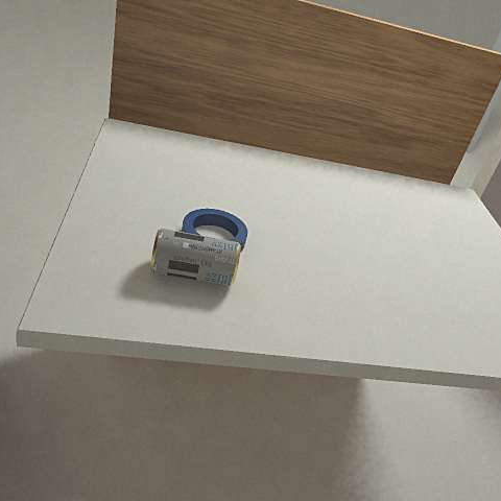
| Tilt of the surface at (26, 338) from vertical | 0° |
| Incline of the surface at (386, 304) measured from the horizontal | 0° |
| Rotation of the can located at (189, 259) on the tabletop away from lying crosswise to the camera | 1° |
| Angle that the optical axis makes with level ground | 36° |
